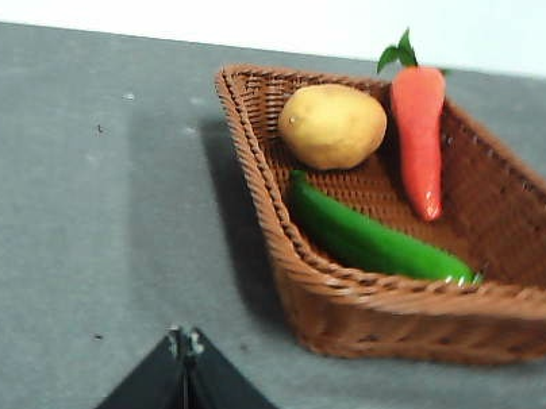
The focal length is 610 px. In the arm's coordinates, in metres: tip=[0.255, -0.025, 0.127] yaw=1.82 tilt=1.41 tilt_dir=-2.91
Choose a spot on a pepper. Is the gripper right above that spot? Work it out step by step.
Pepper: pixel (370, 238)
Going straight down, the gripper lands: below the image
Error right in the image ≈ 0.115 m
Error up in the image ≈ 0.193 m
Image right, in the arm's axes = (cos(yaw), sin(yaw)) = (cos(1.82), sin(1.82)) = (-0.247, 0.969)
Image up, in the arm's axes = (-sin(yaw), cos(yaw)) = (-0.969, -0.247)
Move = error right × image right + error up × image up = 0.115 × (-0.247, 0.969) + 0.193 × (-0.969, -0.247) = (-0.215, 0.064) m
Target = tip + move = (0.255, -0.025) + (-0.215, 0.064) = (0.040, 0.039) m
Length of the move = √((-0.215)² + 0.064²) = 0.224 m
Lined up (within 0.02 m)? 0.224 ≥ 0.02, so no
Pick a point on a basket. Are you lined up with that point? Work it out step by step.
Basket: pixel (350, 305)
Going straight down, the gripper lands: below the image
Error right in the image ≈ 0.080 m
Error up in the image ≈ 0.107 m
Image right, in the arm's axes = (cos(yaw), sin(yaw)) = (cos(1.82), sin(1.82)) = (-0.247, 0.969)
Image up, in the arm's axes = (-sin(yaw), cos(yaw)) = (-0.969, -0.247)
Move = error right × image right + error up × image up = 0.080 × (-0.247, 0.969) + 0.107 × (-0.969, -0.247) = (-0.123, 0.051) m
Target = tip + move = (0.255, -0.025) + (-0.123, 0.051) = (0.132, 0.026) m
Length of the move = √((-0.123)² + 0.051²) = 0.133 m
Lined up (within 0.02 m)? 0.133 ≥ 0.02, so no
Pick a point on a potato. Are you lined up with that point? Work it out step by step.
Potato: pixel (333, 124)
Going straight down, the gripper lands: below the image
Error right in the image ≈ 0.109 m
Error up in the image ≈ 0.304 m
Image right, in the arm's axes = (cos(yaw), sin(yaw)) = (cos(1.82), sin(1.82)) = (-0.247, 0.969)
Image up, in the arm's axes = (-sin(yaw), cos(yaw)) = (-0.969, -0.247)
Move = error right × image right + error up × image up = 0.109 × (-0.247, 0.969) + 0.304 × (-0.969, -0.247) = (-0.321, 0.031) m
Target = tip + move = (0.255, -0.025) + (-0.321, 0.031) = (-0.066, 0.006) m
Length of the move = √((-0.321)² + 0.031²) = 0.322 m
Lined up (within 0.02 m)? 0.322 ≥ 0.02, so no
